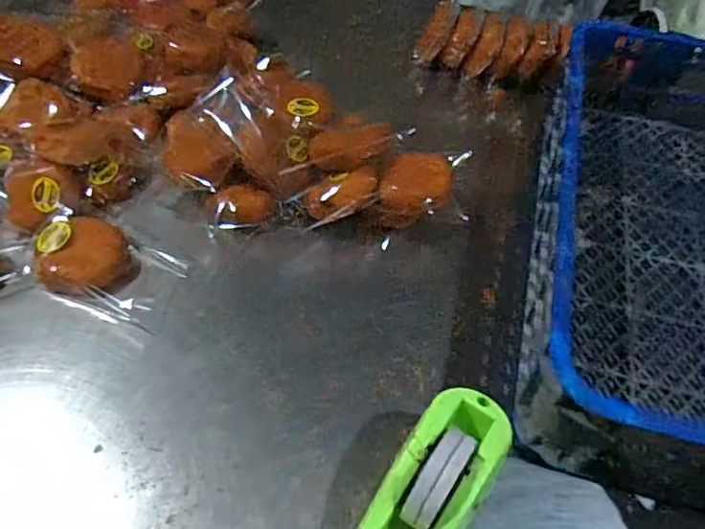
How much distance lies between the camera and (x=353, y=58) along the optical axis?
3.195ft

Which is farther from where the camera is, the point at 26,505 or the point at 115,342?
the point at 115,342

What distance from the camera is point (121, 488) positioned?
0.51 metres

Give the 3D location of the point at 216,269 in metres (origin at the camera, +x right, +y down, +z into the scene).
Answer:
(-0.166, 0.006, 0.684)

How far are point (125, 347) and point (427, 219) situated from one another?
1.209ft

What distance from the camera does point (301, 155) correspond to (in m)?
0.69

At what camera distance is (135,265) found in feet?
2.16

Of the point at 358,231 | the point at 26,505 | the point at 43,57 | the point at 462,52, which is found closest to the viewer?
the point at 26,505

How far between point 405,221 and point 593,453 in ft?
1.04

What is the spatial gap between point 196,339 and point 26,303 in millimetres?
201

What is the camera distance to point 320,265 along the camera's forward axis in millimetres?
685

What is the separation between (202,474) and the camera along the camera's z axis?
0.53 m

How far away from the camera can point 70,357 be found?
595 mm

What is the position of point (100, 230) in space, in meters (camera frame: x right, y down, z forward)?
(-0.298, -0.040, 0.663)

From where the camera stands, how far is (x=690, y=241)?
71.2 centimetres

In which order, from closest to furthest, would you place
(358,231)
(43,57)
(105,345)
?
1. (105,345)
2. (358,231)
3. (43,57)

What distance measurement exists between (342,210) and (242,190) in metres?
0.13

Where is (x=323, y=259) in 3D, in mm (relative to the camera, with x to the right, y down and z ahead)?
(-36, -6, 685)

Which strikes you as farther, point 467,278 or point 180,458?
point 467,278

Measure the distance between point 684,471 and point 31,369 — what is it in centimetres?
65.5

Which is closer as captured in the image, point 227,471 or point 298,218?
point 227,471

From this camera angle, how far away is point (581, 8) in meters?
1.12

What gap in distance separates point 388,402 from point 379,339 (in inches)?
2.98
